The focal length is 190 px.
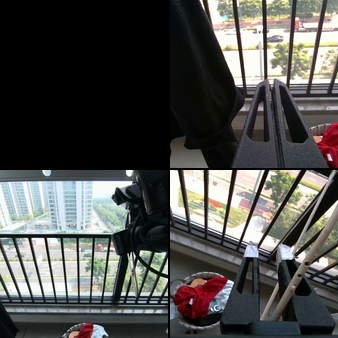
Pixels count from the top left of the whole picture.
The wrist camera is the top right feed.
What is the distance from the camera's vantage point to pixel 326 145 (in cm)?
84.6

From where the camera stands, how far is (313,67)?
3.336 ft

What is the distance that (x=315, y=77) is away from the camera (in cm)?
112.9

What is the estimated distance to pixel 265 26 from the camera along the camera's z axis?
90.3cm

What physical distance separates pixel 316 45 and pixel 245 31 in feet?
1.176

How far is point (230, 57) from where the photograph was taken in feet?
3.437

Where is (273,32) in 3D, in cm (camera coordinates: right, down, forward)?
(9.3, -25.2, 93.6)

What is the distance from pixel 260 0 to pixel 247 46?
0.787ft

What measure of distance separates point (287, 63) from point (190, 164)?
2.856ft

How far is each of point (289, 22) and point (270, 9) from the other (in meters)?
0.109

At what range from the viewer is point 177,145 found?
129.3 cm

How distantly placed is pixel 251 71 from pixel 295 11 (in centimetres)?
40.9

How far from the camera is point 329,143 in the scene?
85.0cm

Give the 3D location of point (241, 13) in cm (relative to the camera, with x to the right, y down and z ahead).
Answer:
(-5.8, -32.0, 88.2)

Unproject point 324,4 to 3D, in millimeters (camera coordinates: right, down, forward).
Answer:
(303, -340, 828)

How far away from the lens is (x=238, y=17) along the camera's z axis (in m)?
0.883

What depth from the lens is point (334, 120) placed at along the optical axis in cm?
115.1

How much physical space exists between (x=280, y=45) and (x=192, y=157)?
898 millimetres
